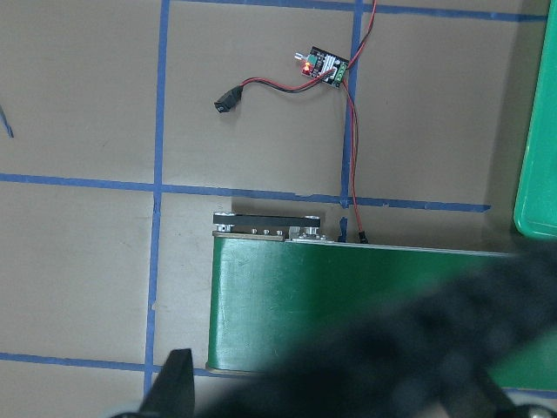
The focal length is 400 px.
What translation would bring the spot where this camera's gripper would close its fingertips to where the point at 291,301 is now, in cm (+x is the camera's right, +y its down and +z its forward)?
(0.0, 4.3, 28.5)

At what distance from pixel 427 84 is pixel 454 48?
54 millimetres

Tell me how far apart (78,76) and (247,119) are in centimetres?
22.1

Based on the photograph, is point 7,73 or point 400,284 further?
point 7,73

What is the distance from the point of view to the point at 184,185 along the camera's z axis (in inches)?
20.33

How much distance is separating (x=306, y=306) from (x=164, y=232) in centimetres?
20.9

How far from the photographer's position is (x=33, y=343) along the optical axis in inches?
20.97

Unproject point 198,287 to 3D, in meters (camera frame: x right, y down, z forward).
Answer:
(-0.106, 0.100, 0.523)

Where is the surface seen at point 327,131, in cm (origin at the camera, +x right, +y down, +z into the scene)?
(5.9, -10.0, 50.9)

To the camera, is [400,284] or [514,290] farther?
[400,284]

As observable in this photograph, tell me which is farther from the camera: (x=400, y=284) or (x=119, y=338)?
(x=119, y=338)

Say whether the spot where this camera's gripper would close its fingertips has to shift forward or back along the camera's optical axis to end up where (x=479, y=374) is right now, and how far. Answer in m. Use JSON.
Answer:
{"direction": "back", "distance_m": 0.032}

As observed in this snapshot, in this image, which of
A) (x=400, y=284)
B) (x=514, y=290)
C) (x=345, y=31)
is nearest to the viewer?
(x=514, y=290)

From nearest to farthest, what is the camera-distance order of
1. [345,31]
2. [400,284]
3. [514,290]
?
[514,290] < [400,284] < [345,31]

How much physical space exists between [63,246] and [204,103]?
26.0 centimetres

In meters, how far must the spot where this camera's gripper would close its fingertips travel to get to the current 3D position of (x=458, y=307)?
0.118

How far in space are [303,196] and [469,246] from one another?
22.1 cm

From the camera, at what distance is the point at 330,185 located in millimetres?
513

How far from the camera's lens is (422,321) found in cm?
21.6

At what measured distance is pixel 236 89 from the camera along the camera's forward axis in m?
0.498

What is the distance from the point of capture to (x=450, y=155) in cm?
50.8

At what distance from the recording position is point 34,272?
0.527 m

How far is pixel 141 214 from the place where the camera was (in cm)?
52.0

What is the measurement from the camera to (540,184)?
1.665 feet

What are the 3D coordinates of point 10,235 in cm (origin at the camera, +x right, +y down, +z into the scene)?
(-35.3, 3.3, 52.5)

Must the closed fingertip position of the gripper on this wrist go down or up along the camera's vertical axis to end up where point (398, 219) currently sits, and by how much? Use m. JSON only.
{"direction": "up", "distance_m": 0.046}

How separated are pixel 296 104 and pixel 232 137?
9.0 centimetres
